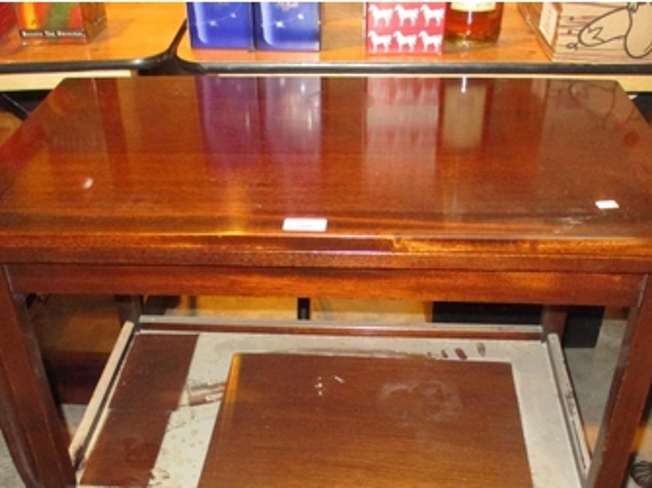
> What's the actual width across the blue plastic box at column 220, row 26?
0.08 meters
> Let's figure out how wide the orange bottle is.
0.07 meters
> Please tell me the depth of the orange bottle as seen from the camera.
1.58 meters
